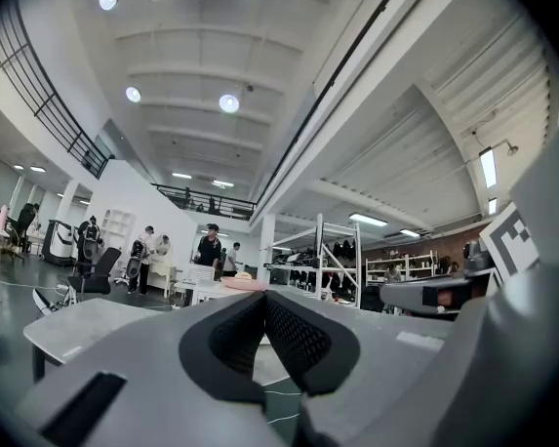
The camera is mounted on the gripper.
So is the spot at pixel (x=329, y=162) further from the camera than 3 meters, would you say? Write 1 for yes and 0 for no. 0
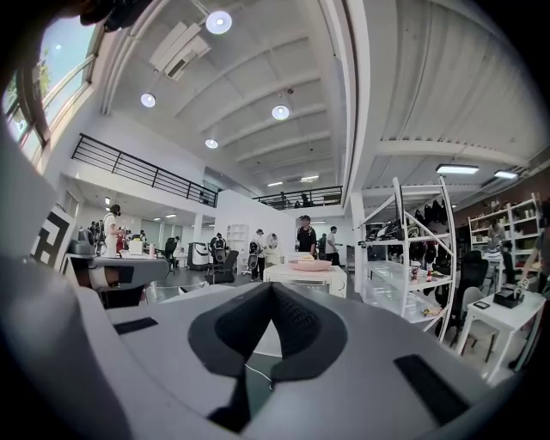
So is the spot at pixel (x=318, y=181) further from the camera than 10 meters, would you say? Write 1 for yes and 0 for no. 0
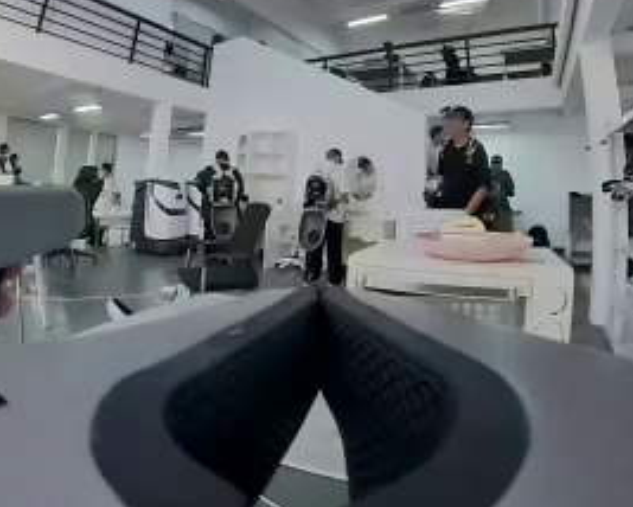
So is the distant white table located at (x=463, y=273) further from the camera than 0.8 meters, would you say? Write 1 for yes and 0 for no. 0
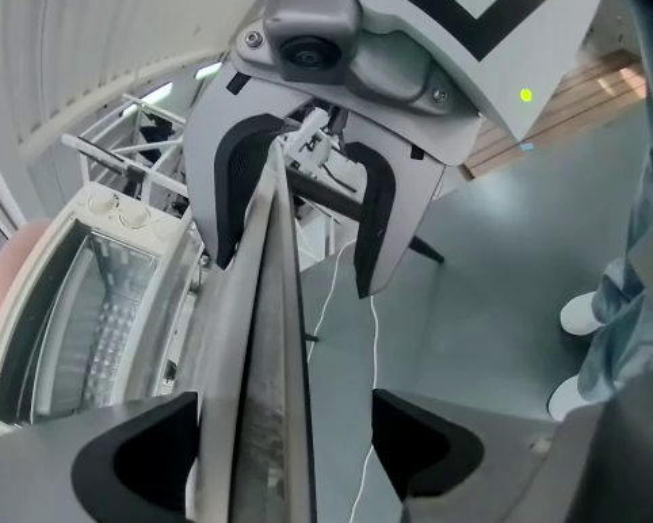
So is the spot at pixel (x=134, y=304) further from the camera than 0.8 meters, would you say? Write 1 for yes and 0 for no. 0
